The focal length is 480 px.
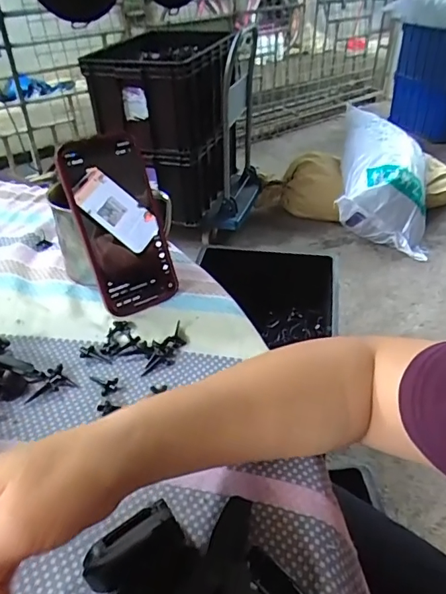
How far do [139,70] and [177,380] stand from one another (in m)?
1.586

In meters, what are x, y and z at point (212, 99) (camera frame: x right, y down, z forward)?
(-0.044, -0.793, 1.908)

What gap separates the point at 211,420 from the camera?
0.273m

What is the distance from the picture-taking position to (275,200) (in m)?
2.584

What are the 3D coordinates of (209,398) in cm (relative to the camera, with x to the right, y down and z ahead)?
(-0.8, 5.9, 27.7)

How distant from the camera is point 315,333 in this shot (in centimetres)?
150.7

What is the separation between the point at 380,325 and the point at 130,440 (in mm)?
1638

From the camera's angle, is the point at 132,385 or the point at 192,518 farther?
the point at 132,385

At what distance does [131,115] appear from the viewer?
6.107 ft

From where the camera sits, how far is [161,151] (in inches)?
72.64

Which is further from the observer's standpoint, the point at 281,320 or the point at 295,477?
the point at 281,320

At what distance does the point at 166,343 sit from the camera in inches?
16.40

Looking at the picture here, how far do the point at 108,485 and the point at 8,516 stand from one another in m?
0.045

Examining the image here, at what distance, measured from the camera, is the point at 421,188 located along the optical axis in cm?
211.8

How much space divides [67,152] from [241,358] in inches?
9.23

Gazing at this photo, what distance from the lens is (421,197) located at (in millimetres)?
2119

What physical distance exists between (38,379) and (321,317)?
121.6 centimetres

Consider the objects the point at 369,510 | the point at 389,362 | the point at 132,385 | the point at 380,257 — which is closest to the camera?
the point at 389,362

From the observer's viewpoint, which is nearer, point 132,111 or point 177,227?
point 132,111

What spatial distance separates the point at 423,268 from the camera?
2.000 metres

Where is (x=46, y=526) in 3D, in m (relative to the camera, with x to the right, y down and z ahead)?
(-0.073, 0.095, 0.197)

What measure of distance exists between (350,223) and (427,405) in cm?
188.7

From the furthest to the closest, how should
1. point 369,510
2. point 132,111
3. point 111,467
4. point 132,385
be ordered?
1. point 132,111
2. point 369,510
3. point 132,385
4. point 111,467
